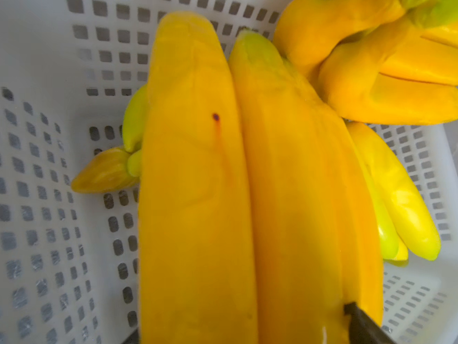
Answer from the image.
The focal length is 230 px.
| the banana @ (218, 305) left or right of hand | left |
